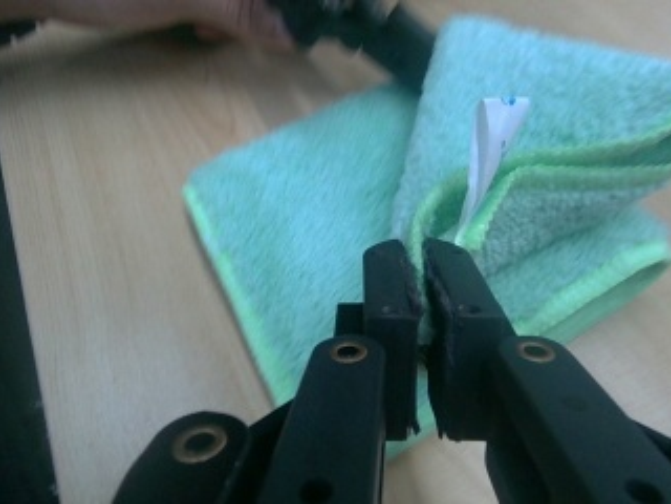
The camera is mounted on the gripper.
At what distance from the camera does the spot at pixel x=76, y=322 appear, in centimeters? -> 17.4 cm or so.
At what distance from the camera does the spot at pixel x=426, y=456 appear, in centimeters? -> 13.0 cm or so.
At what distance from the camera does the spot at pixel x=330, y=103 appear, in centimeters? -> 20.9 cm or so.
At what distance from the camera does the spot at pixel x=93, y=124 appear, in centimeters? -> 22.8 cm or so.
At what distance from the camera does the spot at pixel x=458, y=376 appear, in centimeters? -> 7.4 cm or so.
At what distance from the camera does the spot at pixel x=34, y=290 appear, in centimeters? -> 18.4 cm or so.
